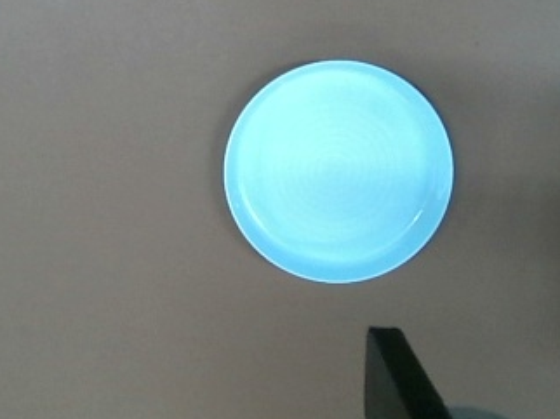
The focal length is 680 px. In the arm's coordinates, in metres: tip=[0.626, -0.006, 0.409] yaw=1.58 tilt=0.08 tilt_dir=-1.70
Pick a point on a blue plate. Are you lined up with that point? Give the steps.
Blue plate: at (336, 164)
Where the gripper would land: (236, 147)
Offset right in the image ≈ 0.084 m
Offset up in the image ≈ -0.017 m
Image right, in the arm's axes = (cos(yaw), sin(yaw)) = (cos(1.58), sin(1.58)) = (-0.009, 1.000)
Image up, in the arm's axes = (-sin(yaw), cos(yaw)) = (-1.000, -0.009)
Move = offset right × image right + offset up × image up = 0.084 × (-0.009, 1.000) + (-0.017) × (-1.000, -0.009) = (0.016, 0.084) m
New position = tip + move = (0.626, -0.006) + (0.016, 0.084) = (0.642, 0.078) m
Distance to move = √(0.016² + 0.084²) = 0.086 m
Lined up (within 0.02 m)? 0.086 ≥ 0.02, so no
